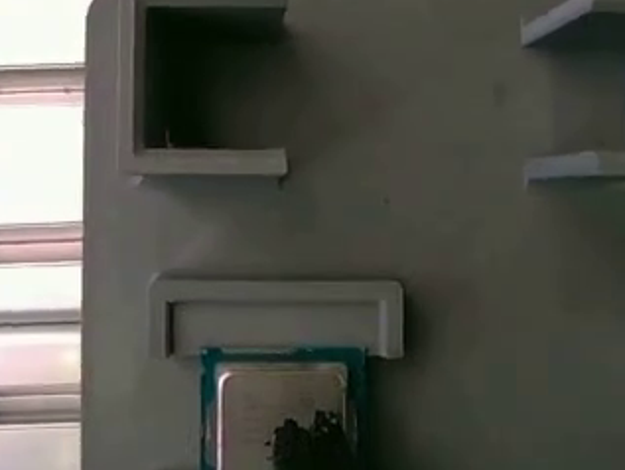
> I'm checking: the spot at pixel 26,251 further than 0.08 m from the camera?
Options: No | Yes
Yes
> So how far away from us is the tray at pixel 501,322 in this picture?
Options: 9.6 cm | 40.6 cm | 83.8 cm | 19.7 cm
19.7 cm
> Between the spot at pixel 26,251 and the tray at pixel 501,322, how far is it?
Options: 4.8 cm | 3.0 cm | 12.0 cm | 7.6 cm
12.0 cm
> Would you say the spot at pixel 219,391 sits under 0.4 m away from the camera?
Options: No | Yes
Yes
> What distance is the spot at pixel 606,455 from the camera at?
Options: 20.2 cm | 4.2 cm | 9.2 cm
20.2 cm
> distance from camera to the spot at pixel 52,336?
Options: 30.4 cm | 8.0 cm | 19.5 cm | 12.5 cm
19.5 cm
